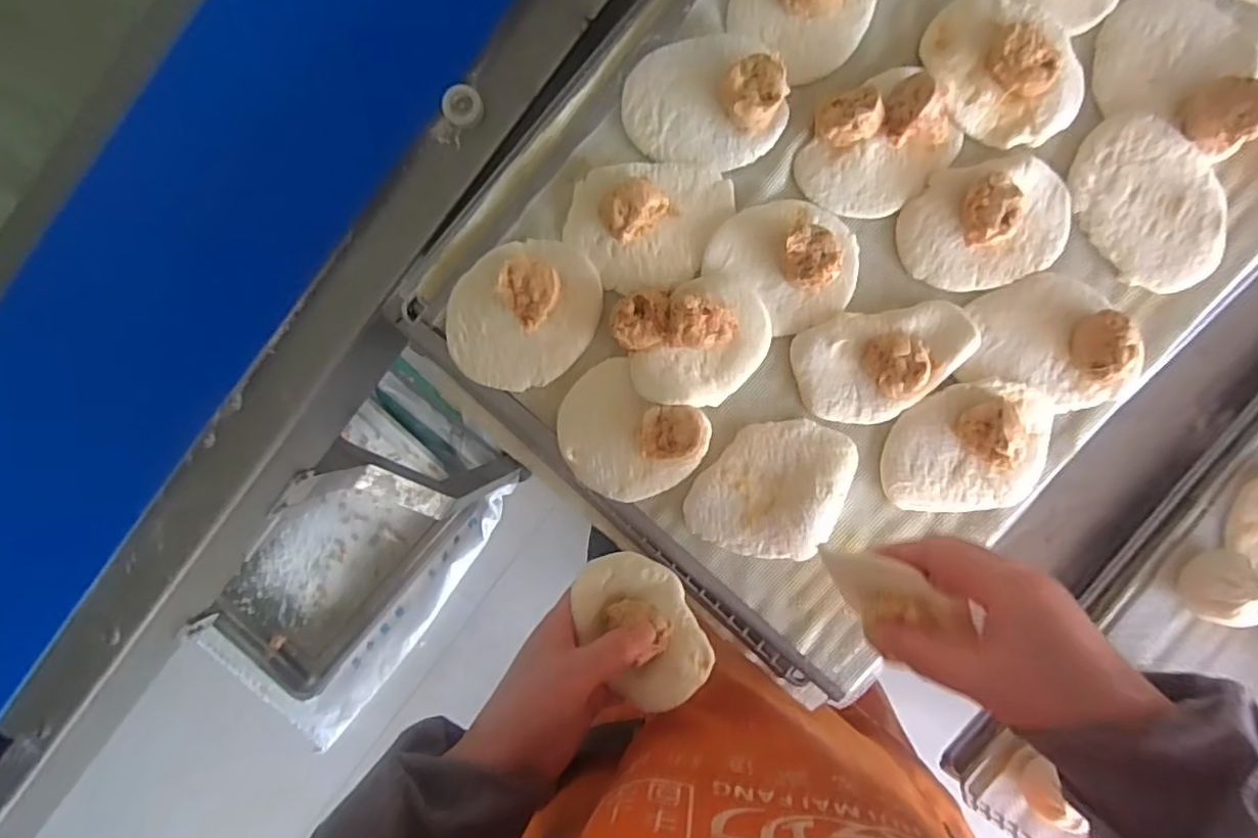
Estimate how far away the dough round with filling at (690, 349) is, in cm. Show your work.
Edges: (610, 328), (771, 328)
Actual size ≈ 10.4 cm
Size in the image = 771 - 610 = 161 px
Focal length ≈ 650 px
Depth = focal length × actual size / size in the image = 650 × 10.4 / 161 = 42.0 cm
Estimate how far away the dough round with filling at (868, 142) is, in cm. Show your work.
Edges: (797, 186), (948, 112)
Actual size ≈ 10.5 cm
Size in the image = √((948 - 797)² + (186 - 112)²) = 168 px
Depth = focal length × actual size / size in the image = 650 × 10.5 / 168 = 40.6 cm
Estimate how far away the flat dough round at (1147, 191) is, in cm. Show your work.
Edges: (1152, 113), (1152, 293)
Actual size ≈ 11.4 cm
Size in the image = 293 - 113 = 180 px
Depth = focal length × actual size / size in the image = 650 × 11.4 / 180 = 41.2 cm
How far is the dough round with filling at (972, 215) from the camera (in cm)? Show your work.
Edges: (895, 225), (1071, 225)
Actual size ≈ 11.2 cm
Size in the image = 1071 - 895 = 176 px
Depth = focal length × actual size / size in the image = 650 × 11.2 / 176 = 41.4 cm
